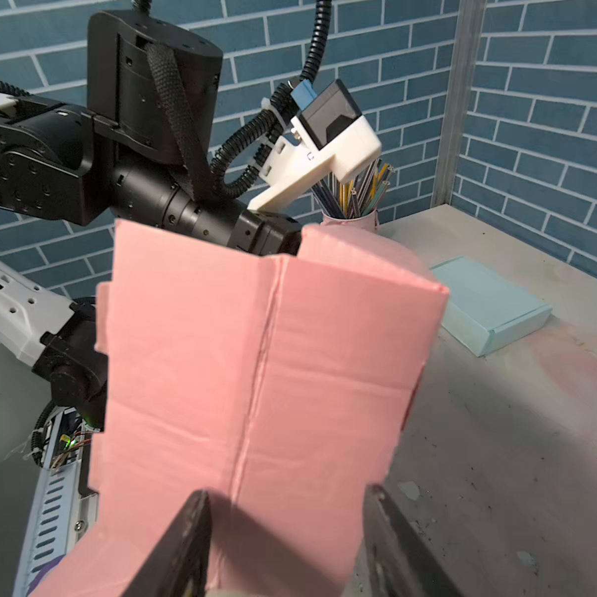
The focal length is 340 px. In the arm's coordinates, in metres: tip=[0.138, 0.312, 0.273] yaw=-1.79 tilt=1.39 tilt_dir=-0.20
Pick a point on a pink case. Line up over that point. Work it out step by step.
Pink case: at (268, 355)
Spot straight below the gripper: (278, 505)
Offset right in the picture ≈ 0.001 m
Offset up in the picture ≈ 0.018 m
Picture right, in the arm's axes = (cos(yaw), sin(yaw)) = (cos(-1.79), sin(-1.79)) = (-0.217, -0.976)
Picture up, in the arm's axes = (-sin(yaw), cos(yaw)) = (0.976, -0.217)
Move = offset right · picture right + offset up · picture up = 0.001 · (-0.217, -0.976) + 0.018 · (0.976, -0.217) = (0.017, -0.005) m
Target = tip + move = (0.138, 0.312) + (0.017, -0.005) = (0.155, 0.307) m
Length of the move = √(0.017² + (-0.005)²) = 0.018 m
Lined up already (within 0.02 m)? 0.018 < 0.02, so yes
